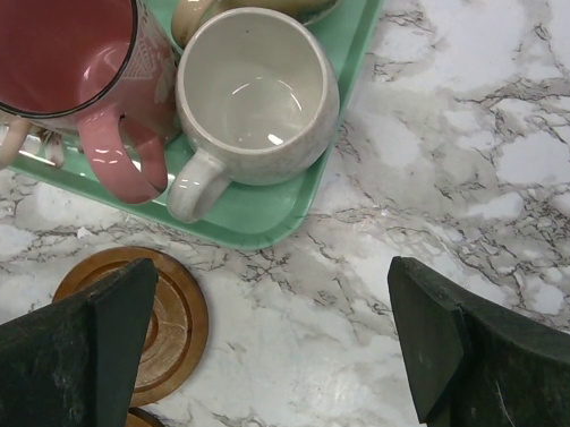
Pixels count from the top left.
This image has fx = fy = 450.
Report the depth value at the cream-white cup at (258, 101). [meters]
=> 0.308 meters from the camera.
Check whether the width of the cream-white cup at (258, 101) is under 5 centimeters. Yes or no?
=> No.
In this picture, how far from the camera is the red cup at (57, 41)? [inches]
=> About 10.2 inches.
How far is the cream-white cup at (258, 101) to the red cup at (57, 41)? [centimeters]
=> About 12.7 centimeters.
